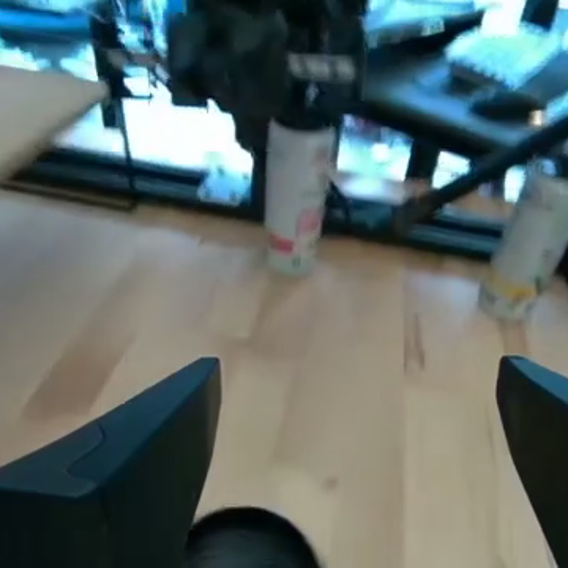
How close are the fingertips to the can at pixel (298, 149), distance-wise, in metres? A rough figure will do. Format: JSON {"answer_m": 0.35}
